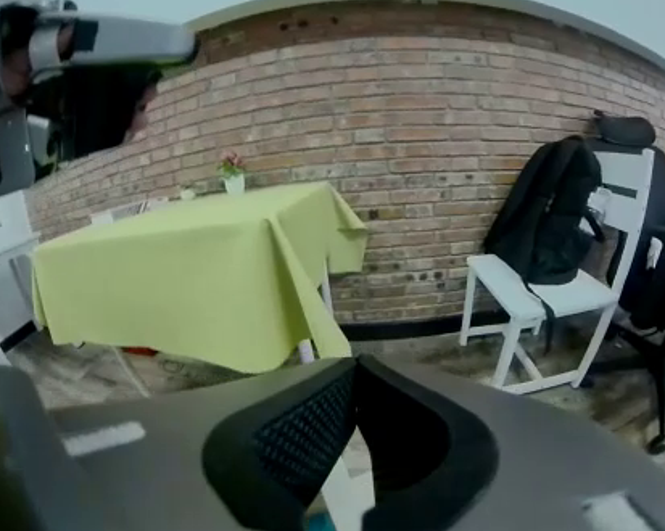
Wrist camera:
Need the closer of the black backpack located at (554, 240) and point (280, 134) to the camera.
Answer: the black backpack located at (554, 240)
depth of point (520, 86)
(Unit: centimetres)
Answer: 62.6 centimetres
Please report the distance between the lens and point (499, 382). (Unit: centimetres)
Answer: 63.3 centimetres
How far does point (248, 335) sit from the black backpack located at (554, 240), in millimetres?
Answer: 834 millimetres
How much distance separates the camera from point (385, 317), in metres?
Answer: 1.104 metres
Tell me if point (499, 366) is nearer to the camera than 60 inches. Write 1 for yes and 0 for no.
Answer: 1
